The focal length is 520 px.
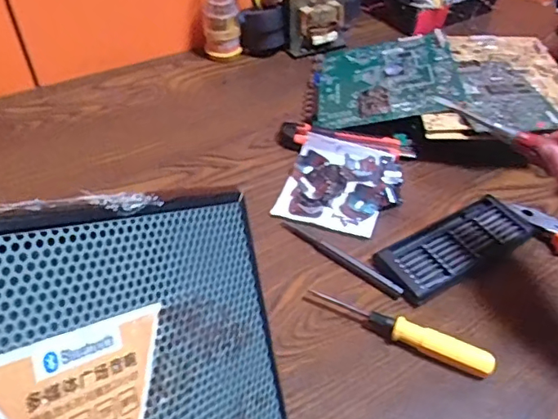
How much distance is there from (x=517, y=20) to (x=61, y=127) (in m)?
0.677

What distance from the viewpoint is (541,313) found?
45.0 centimetres

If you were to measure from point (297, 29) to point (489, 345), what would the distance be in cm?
48.8

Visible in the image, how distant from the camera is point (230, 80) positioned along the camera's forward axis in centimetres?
69.8

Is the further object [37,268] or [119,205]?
[119,205]

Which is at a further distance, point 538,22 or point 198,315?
point 538,22

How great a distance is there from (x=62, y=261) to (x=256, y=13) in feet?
1.941

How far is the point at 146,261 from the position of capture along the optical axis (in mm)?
209

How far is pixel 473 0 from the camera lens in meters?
0.764

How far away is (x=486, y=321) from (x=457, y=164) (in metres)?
0.201

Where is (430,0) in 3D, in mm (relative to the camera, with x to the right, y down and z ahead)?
(228, -314, 770)

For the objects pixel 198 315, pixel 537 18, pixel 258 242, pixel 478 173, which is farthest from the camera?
pixel 537 18

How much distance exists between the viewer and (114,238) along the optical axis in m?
0.199

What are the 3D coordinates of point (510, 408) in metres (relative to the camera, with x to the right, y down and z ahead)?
(0.180, 0.155, 0.395)

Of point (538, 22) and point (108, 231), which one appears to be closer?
point (108, 231)

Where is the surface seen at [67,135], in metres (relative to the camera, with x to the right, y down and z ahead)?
(-0.243, -0.085, 0.612)

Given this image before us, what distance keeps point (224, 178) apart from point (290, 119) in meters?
0.119

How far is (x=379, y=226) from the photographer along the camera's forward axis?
1.738 feet

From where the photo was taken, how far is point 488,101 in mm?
586

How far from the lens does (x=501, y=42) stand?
706 mm

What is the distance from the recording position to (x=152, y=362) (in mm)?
203

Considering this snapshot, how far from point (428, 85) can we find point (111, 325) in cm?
53.1

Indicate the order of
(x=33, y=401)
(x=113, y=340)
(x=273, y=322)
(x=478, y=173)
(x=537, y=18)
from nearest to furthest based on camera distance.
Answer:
(x=33, y=401) → (x=113, y=340) → (x=273, y=322) → (x=478, y=173) → (x=537, y=18)
